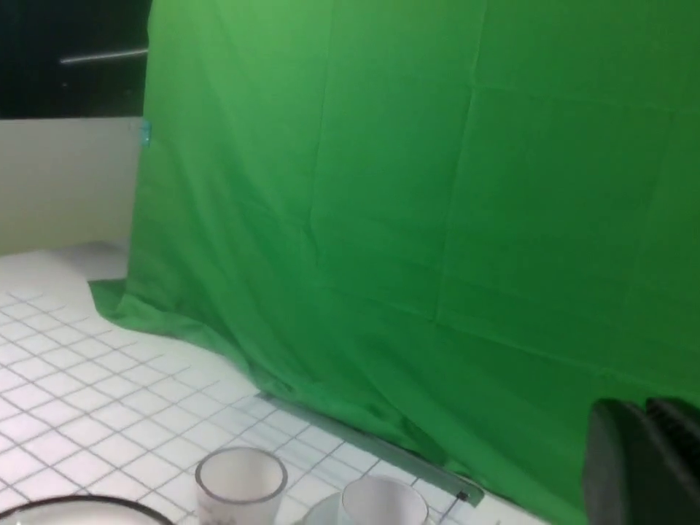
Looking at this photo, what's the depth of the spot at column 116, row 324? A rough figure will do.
approx. 32 in
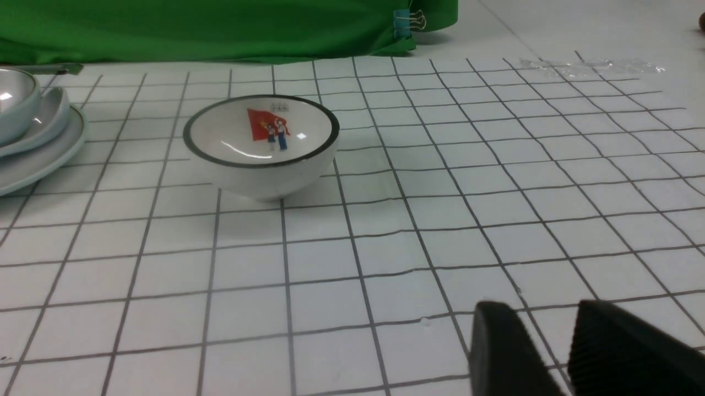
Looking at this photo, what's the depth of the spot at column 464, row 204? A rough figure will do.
approx. 15 in
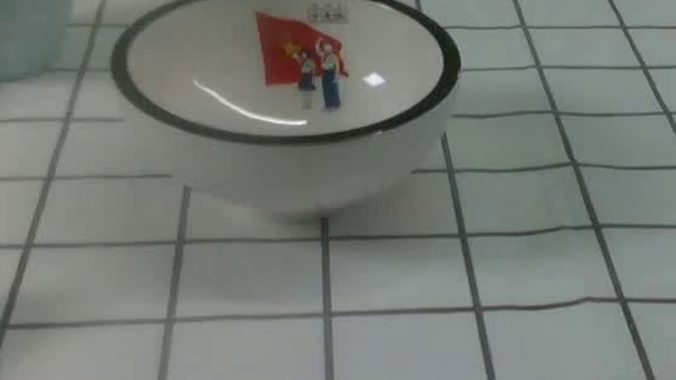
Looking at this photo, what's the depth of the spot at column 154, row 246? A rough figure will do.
approx. 15 in
